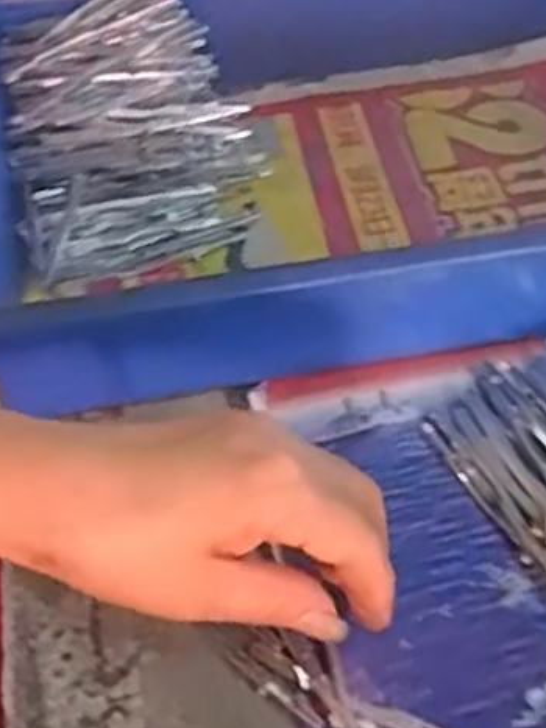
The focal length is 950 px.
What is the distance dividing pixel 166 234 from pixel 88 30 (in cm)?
13.0

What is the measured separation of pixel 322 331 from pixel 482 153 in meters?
0.203

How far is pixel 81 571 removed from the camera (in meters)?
0.294

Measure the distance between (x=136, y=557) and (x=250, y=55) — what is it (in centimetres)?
43.8

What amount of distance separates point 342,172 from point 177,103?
0.332 feet

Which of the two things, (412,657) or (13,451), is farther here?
(412,657)

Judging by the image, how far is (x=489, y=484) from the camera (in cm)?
39.5

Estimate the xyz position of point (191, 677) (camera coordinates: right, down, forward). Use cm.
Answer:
(-2.9, 11.6, 35.7)

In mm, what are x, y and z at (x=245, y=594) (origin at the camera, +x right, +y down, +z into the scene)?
(-8, 74, 309)

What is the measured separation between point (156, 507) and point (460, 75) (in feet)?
1.420

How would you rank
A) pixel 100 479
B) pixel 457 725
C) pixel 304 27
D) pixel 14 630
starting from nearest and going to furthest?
pixel 100 479
pixel 457 725
pixel 14 630
pixel 304 27

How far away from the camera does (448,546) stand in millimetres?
386

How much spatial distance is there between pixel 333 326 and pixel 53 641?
0.172 m

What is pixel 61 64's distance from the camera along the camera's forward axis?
548 millimetres

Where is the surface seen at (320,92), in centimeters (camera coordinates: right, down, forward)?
(3.2, -17.6, 61.6)

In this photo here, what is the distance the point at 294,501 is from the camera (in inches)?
11.68

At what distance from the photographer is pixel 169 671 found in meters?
0.361

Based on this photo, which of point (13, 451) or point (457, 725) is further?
point (457, 725)

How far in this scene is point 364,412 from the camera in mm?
439

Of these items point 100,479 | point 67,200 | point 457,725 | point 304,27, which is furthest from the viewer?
point 304,27

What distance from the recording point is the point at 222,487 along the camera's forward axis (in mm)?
289

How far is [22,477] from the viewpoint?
0.942 ft

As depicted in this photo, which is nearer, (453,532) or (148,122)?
(453,532)
